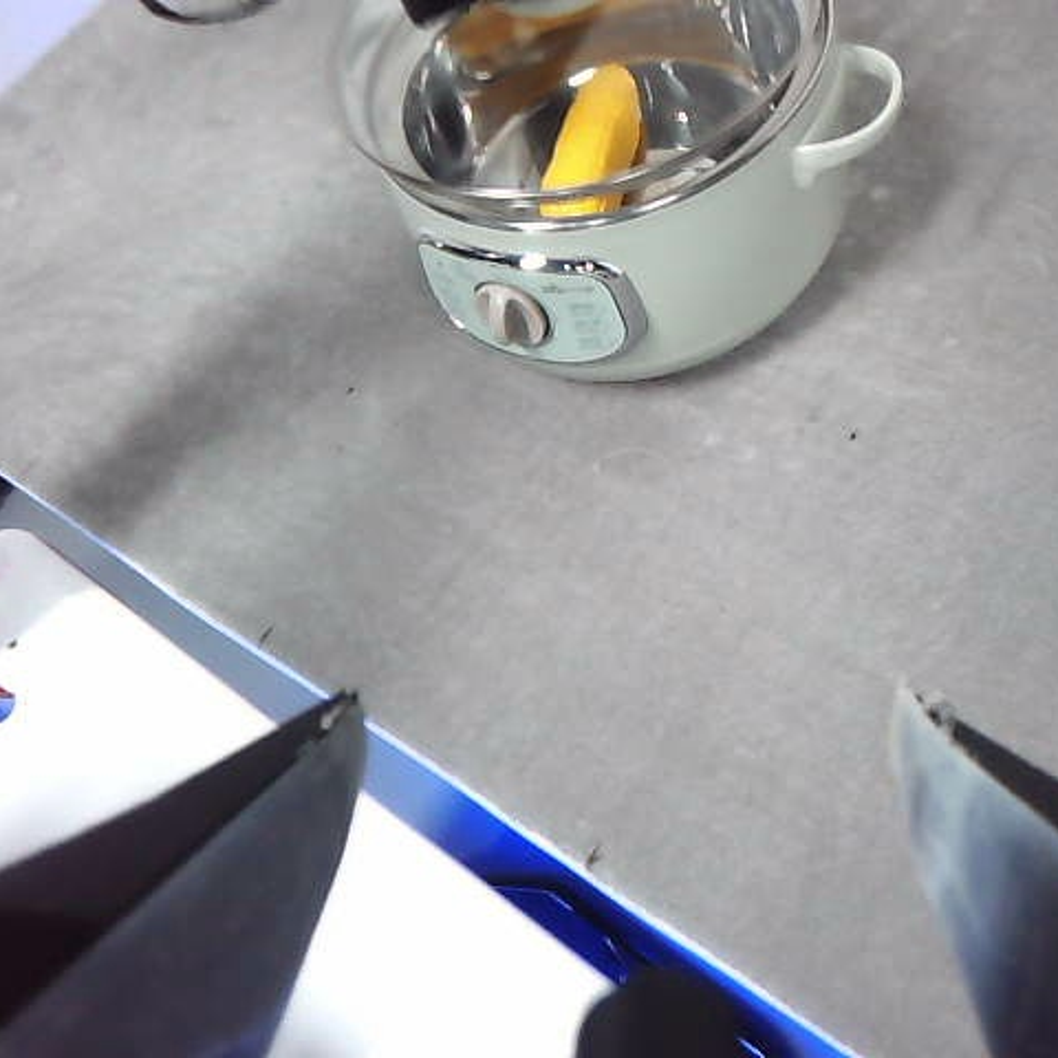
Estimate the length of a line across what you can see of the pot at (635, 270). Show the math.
True span ≈ 22.5 cm
Edges: (393, 190), (847, 190)
Span in pixels = 847 − 393 = 454 px
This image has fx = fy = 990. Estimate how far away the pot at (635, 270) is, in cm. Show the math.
Depth = focal length × true span ÷ span in pixels = 990 × 22.5 ÷ 454 = 49.1 cm
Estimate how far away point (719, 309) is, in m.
0.498
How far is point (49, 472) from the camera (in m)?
0.604
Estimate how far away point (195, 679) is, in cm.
52.7
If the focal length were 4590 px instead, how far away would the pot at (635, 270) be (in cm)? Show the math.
Depth = focal length × true span ÷ span in pixels = 4590 × 22.5 ÷ 454 = 227.5 cm
